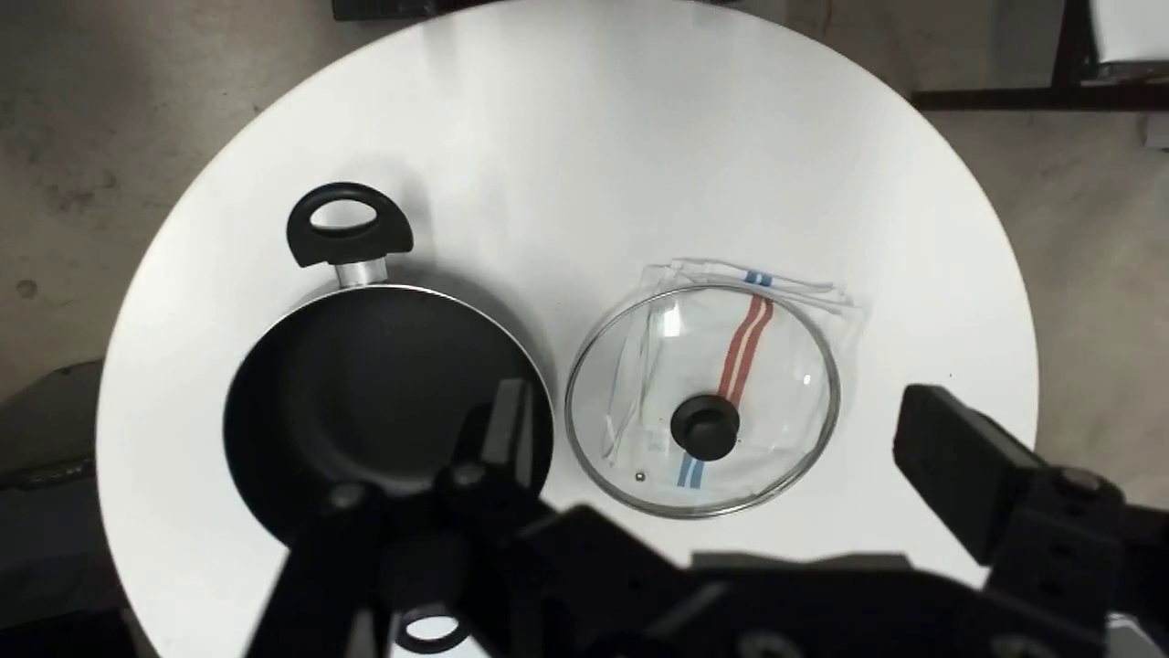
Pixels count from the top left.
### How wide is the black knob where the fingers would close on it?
That'd be about 2.3 inches.

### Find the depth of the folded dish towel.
The camera is 23.9 inches from the folded dish towel.

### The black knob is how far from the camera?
Approximately 22.9 inches.

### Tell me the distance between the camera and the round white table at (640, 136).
Estimated at 21.9 inches.

